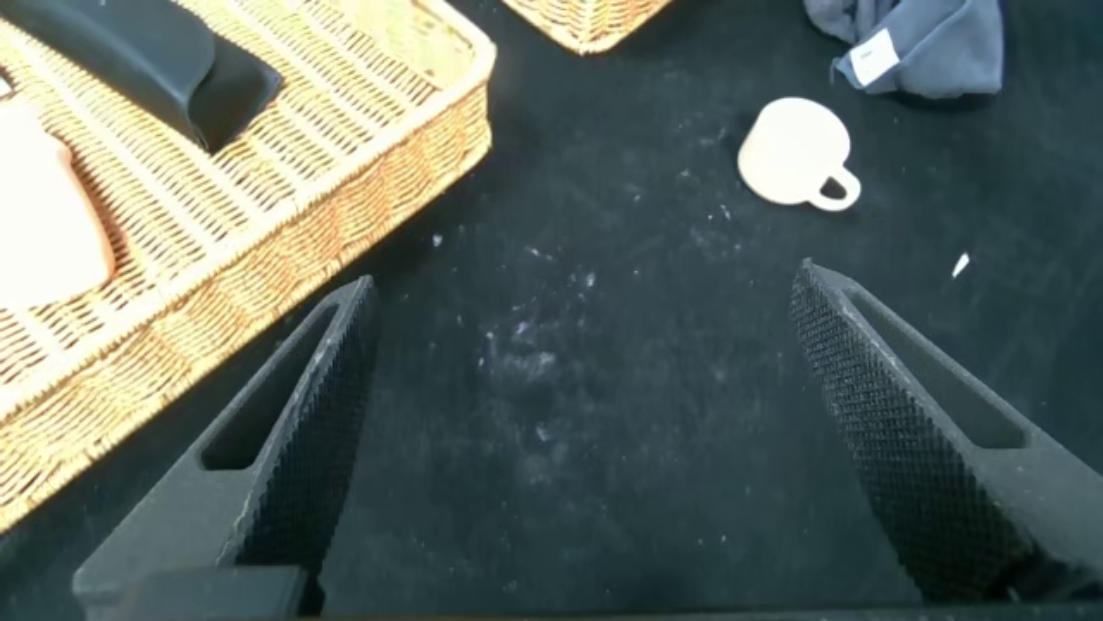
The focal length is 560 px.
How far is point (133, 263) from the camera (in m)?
0.293
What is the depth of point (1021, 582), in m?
0.067
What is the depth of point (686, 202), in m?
0.347
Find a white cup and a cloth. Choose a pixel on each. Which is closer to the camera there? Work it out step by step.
White cup: at (795, 152), depth ≈ 32.7 cm
Cloth: at (943, 31), depth ≈ 36.6 cm
Compare the depths: 32.7 < 36.6
Answer: white cup
